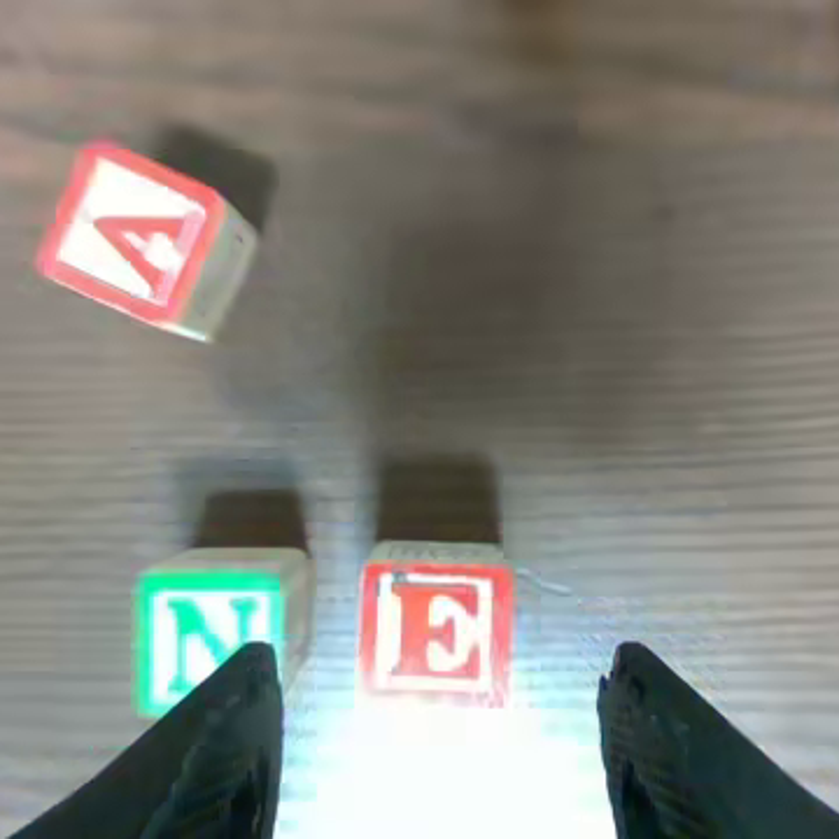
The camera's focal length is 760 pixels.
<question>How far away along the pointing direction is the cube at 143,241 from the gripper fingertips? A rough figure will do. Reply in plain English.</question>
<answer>8 centimeters along the approach axis.</answer>
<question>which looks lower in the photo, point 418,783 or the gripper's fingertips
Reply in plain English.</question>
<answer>Point 418,783 is lower in the photo.</answer>
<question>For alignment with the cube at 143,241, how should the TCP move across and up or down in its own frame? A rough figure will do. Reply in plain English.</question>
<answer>The gripper should go 6 centimeters left and 4 centimeters up.</answer>
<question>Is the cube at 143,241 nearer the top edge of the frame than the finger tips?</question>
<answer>Yes.</answer>
